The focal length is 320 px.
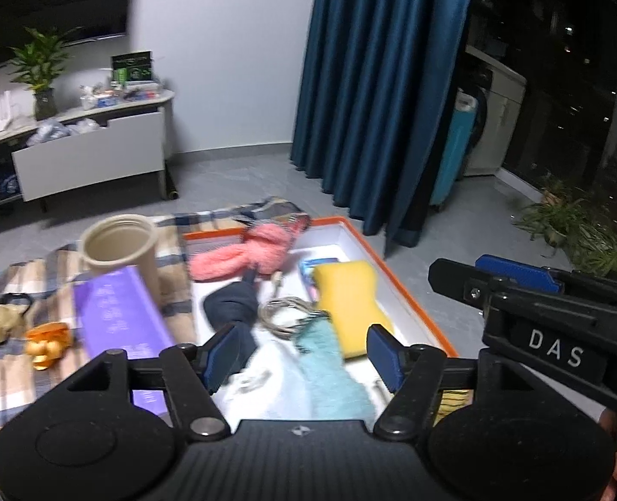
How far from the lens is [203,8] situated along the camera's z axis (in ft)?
3.733

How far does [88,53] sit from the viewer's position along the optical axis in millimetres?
977

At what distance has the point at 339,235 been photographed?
1.572 feet

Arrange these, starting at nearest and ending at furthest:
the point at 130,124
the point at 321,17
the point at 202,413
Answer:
1. the point at 202,413
2. the point at 130,124
3. the point at 321,17

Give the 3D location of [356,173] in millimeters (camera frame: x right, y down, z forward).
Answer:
(204, -326, 1317)

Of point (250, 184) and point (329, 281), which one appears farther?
point (250, 184)

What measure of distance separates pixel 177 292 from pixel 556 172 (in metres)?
2.644

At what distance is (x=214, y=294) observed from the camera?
33.1 centimetres

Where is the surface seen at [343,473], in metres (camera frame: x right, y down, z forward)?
(0.006, 0.039, 0.045)

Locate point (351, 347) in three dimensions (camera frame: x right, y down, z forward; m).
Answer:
(0.042, 0.096, 0.302)

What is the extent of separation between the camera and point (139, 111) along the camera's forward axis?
39.43 inches

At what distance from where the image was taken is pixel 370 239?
1246 millimetres

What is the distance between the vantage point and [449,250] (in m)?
1.272

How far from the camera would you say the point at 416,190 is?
106.1cm

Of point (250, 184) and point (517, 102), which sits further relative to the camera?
point (517, 102)

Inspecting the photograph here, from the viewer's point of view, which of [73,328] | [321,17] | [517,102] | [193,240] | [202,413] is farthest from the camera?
[517,102]

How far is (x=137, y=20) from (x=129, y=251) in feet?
4.590

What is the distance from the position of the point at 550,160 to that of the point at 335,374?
2598 mm

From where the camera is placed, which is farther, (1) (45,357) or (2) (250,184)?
(2) (250,184)

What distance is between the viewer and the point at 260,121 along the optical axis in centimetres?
169.1

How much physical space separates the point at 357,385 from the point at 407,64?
1003 mm

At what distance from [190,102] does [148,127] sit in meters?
0.545

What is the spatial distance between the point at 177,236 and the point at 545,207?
1.941 meters
